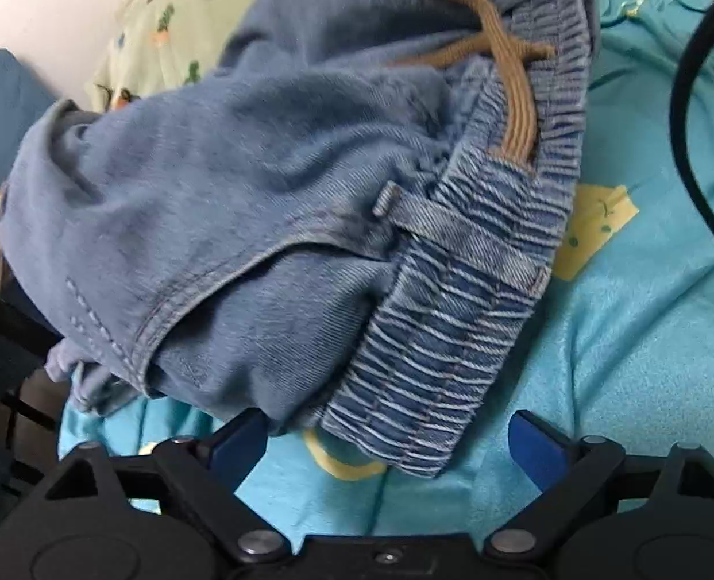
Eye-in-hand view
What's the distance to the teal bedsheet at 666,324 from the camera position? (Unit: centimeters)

Roughly 14 cm from the viewpoint.

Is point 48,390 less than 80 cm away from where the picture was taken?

No.

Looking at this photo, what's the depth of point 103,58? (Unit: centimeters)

Looks like 65 cm.

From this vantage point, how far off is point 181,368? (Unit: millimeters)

I'd estimate 145 mm.

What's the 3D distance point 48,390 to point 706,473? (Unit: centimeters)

167 cm

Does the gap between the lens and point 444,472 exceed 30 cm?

No.

